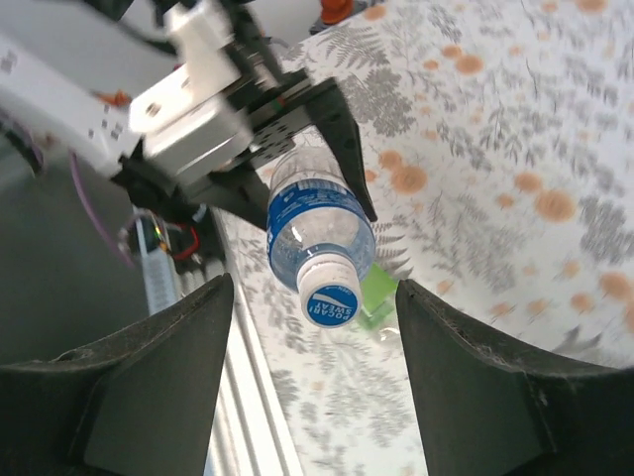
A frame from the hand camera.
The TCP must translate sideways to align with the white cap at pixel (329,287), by 0.6 centimetres to the right.
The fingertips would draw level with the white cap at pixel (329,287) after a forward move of 1.7 centimetres.
